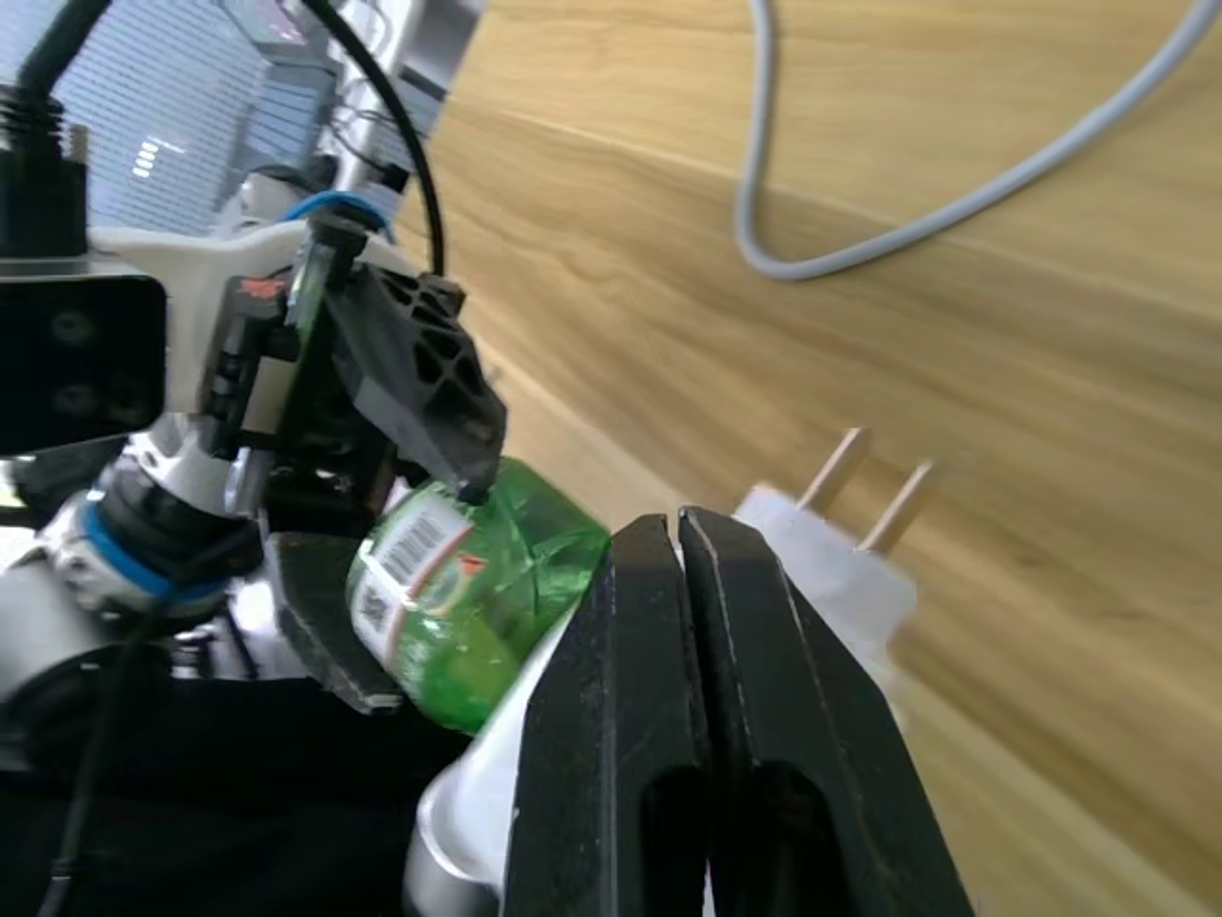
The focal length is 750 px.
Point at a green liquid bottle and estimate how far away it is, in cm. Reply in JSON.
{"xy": [455, 587], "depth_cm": 14.5}
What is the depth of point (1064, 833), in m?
0.210
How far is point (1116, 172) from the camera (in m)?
0.232
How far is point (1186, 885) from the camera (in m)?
0.191
